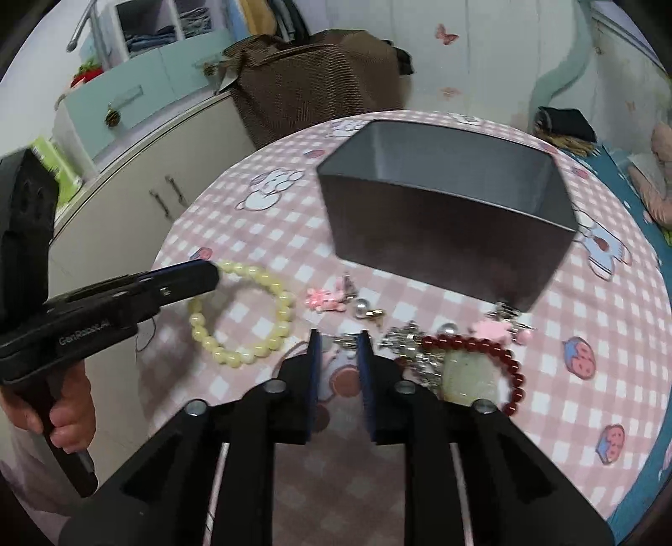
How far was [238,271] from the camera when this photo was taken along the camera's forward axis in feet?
0.538

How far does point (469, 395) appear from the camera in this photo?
0.106 m

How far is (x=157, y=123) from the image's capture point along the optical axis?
0.598 metres

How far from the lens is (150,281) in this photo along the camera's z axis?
0.108 m

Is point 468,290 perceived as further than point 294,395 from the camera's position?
Yes

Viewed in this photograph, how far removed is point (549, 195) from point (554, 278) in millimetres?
58

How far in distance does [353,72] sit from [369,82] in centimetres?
11.9

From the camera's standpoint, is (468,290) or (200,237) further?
(200,237)

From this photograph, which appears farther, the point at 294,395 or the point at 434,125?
the point at 434,125

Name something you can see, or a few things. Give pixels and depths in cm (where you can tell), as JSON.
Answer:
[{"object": "dark red bead bracelet", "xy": [496, 349]}, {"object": "pink charm", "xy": [324, 299], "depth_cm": 15.9}, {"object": "pale green pendant", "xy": [466, 374], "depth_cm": 11.3}, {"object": "grey open box", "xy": [441, 235], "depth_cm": 12.3}]

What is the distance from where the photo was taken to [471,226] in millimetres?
109

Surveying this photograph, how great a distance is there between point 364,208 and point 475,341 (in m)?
0.091

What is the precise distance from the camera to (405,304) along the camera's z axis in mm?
150

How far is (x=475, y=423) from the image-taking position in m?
0.058

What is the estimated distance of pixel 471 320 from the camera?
13.5 cm

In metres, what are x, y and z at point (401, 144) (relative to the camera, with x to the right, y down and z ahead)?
(0.052, -0.103, 0.183)

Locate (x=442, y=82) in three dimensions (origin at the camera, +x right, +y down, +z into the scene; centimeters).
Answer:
(56.9, -102.6, 102.3)

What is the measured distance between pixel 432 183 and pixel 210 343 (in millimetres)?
205
